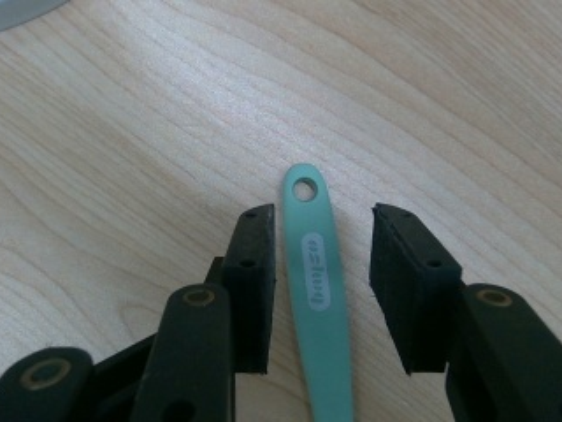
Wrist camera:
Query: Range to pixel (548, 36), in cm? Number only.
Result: 13.2
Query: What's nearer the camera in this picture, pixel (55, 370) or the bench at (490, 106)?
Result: pixel (55, 370)
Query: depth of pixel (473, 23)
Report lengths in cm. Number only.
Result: 13.1
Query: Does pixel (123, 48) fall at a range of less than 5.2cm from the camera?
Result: No
